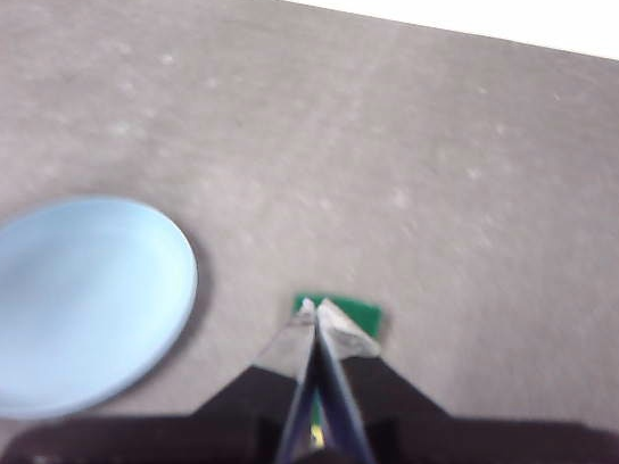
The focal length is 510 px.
Input: Which is nearest the camera out of the surface at [155, 400] and the surface at [414, 151]?
Output: the surface at [155, 400]
Input: How much more distant than the surface at [602, 292] is the surface at [363, 204]?
Output: roughly 67 mm
Input: Need depth of the surface at [526, 342] from the camera.
Output: roughly 404 mm
Input: I want to know how far the surface at [322, 245] is from the camera.
Output: roughly 467 mm
